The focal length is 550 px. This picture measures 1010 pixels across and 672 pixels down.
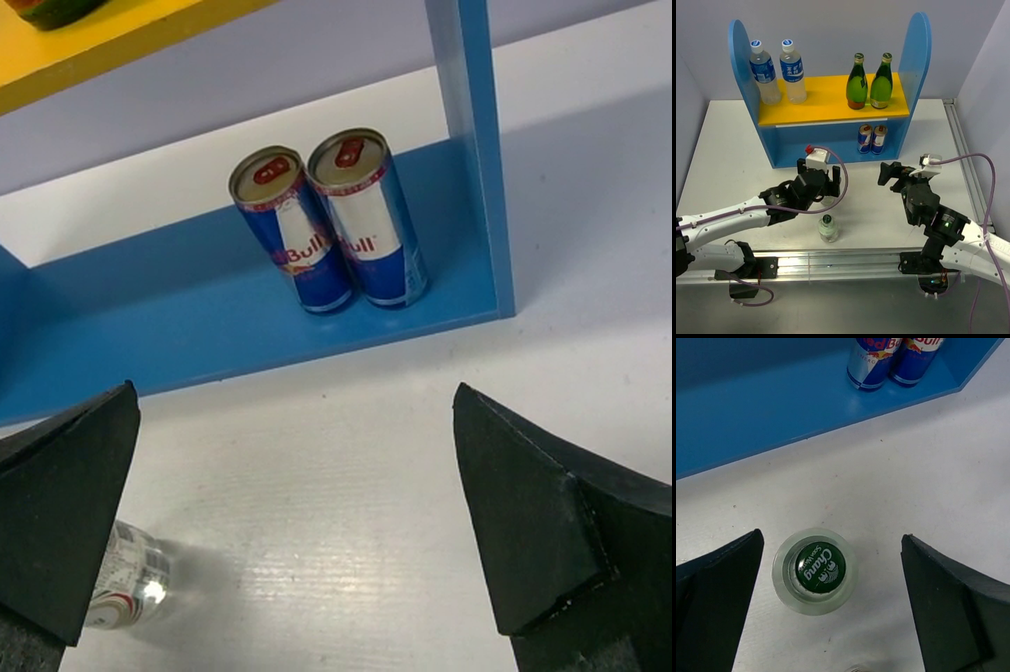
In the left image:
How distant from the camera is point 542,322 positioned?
1.315 ft

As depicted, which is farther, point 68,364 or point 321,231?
point 68,364

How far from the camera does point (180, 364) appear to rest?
18.81 inches

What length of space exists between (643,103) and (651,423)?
0.966ft

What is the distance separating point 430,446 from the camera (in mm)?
380

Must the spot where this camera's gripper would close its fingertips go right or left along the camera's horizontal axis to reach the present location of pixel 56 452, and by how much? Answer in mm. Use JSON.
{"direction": "left", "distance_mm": 42}

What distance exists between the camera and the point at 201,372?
467mm

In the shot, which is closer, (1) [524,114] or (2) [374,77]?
(1) [524,114]

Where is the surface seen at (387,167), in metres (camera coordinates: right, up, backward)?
(0.030, 0.101, -0.332)

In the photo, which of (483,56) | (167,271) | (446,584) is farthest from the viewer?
(167,271)

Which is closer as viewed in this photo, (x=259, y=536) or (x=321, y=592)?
(x=321, y=592)

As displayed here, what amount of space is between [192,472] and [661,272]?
37.4cm

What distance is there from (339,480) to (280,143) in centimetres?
39.2

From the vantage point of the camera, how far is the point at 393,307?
42.9cm

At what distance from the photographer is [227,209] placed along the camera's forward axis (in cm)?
56.9

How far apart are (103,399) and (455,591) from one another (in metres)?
0.272

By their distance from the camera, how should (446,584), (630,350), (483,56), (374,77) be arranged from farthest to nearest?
(374,77)
(630,350)
(446,584)
(483,56)

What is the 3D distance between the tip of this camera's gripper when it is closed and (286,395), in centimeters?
29.0

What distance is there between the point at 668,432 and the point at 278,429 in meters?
0.259

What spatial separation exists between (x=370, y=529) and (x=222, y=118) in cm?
52.3

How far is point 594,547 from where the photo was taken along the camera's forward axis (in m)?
0.075

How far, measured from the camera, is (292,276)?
16.09 inches

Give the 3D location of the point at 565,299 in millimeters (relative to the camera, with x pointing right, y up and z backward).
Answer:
(165, 26, -405)

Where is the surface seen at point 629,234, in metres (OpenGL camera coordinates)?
(0.218, 0.075, -0.416)

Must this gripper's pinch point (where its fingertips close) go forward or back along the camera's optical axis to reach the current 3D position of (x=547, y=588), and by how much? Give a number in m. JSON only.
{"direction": "back", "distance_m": 0.059}

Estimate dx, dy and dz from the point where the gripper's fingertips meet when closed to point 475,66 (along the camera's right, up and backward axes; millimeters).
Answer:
(73, 136, -94)

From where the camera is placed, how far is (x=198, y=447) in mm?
436
